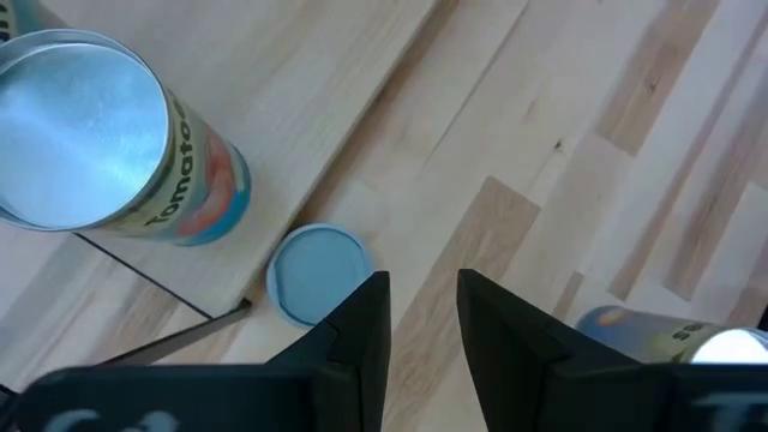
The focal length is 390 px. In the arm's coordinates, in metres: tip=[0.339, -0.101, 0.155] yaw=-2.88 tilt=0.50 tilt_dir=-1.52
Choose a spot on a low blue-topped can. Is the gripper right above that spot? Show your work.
Low blue-topped can: pixel (315, 273)
Spot straight below the gripper: (376, 280)
Offset right in the picture ≈ -0.041 m
Offset up in the picture ≈ 0.005 m
Picture right, in the arm's axes = (cos(yaw), sin(yaw)) = (cos(-2.88), sin(-2.88)) = (-0.966, -0.259)
Picture up, in the arm's axes = (-sin(yaw), cos(yaw)) = (0.259, -0.966)
Move = offset right · picture right + offset up · picture up = -0.041 · (-0.966, -0.259) + 0.005 · (0.259, -0.966) = (0.041, 0.006) m
Goal = tip + move = (0.339, -0.101) + (0.041, 0.006) = (0.380, -0.095) m
Length of the move = √(0.041² + 0.006²) = 0.041 m
Lined up (within 0.02 m)? 0.041 ≥ 0.02, so no
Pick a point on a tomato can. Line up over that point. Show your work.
Tomato can: pixel (114, 149)
Spot straight below the gripper: (376, 280)
Offset right in the picture ≈ -0.101 m
Offset up in the picture ≈ 0.045 m
Picture right, in the arm's axes = (cos(yaw), sin(yaw)) = (cos(-2.88), sin(-2.88)) = (-0.966, -0.259)
Picture up, in the arm's axes = (-sin(yaw), cos(yaw)) = (0.259, -0.966)
Move = offset right · picture right + offset up · picture up = -0.101 · (-0.966, -0.259) + 0.045 · (0.259, -0.966) = (0.109, -0.017) m
Goal = tip + move = (0.339, -0.101) + (0.109, -0.017) = (0.448, -0.118) m
Length of the move = √(0.109² + (-0.017)²) = 0.110 m
Lined up before moving (within 0.02 m)? 0.110 ≥ 0.02, so no
